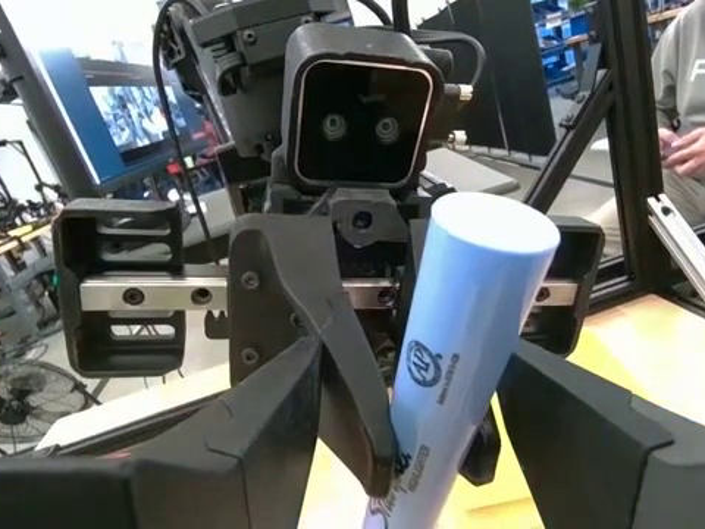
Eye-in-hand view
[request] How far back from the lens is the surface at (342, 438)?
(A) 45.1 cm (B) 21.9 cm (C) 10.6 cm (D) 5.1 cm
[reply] C
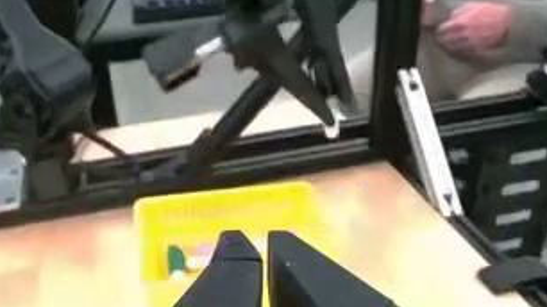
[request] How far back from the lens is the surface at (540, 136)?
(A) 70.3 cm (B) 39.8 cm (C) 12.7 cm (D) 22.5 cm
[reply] A
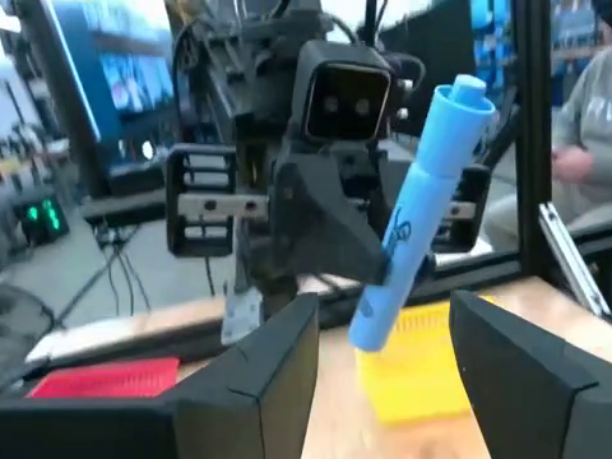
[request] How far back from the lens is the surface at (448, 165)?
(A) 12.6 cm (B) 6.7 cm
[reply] A
